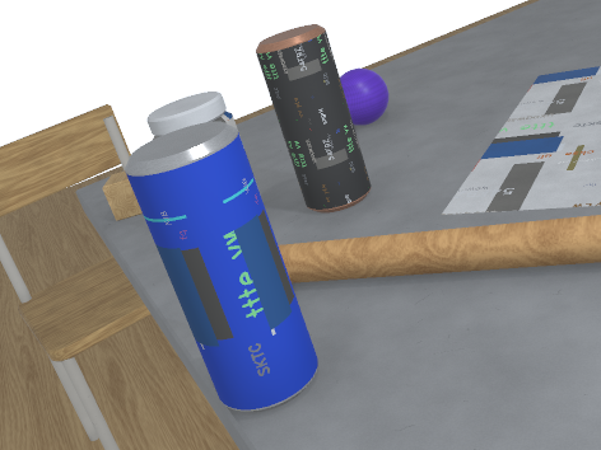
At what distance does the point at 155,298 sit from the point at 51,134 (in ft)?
5.014

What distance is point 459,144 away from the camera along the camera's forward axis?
61.7 centimetres

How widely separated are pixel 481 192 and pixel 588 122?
0.416 feet

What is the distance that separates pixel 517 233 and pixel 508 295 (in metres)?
0.034

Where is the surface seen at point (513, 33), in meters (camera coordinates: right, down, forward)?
(0.266, -0.239, 0.918)

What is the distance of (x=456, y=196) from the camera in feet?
1.714

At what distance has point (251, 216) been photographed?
13.10 inches

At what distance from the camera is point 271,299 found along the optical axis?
344 millimetres

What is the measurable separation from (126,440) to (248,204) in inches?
75.10

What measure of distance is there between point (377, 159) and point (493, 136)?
0.327 ft

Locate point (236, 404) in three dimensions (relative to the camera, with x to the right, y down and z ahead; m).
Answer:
(-0.031, 0.086, 0.362)

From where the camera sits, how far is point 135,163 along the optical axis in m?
0.322

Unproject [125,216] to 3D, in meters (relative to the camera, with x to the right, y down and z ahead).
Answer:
(-0.164, -0.008, 0.706)

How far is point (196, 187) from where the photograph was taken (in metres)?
0.315

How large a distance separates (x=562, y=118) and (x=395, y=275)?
0.828 feet

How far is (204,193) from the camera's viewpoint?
317 millimetres

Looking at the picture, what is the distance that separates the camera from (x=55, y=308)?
186.3 cm

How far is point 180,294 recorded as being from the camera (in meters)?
0.345
